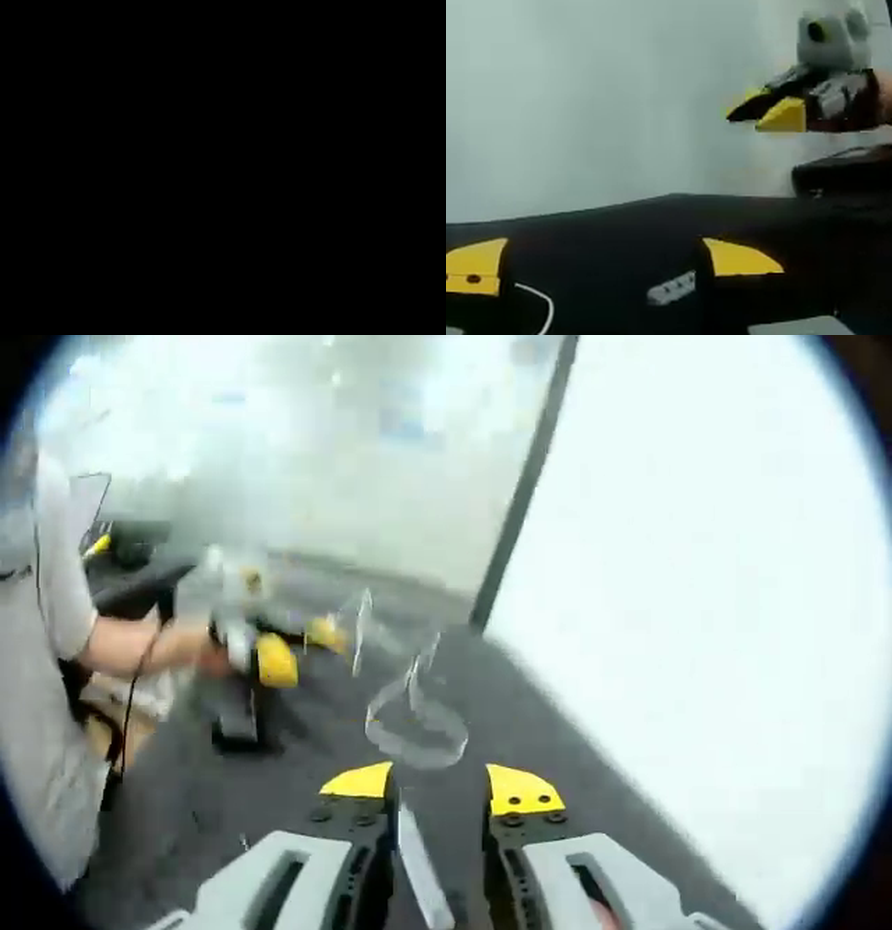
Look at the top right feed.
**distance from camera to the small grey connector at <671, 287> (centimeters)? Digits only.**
28.6

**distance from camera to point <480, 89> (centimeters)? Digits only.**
53.6

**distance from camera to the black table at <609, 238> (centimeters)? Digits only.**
48.2

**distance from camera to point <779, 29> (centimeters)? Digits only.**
137.4

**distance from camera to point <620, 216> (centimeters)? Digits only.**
63.7

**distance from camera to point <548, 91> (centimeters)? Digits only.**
63.9

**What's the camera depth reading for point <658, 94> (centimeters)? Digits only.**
85.4

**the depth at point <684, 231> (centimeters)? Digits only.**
51.3

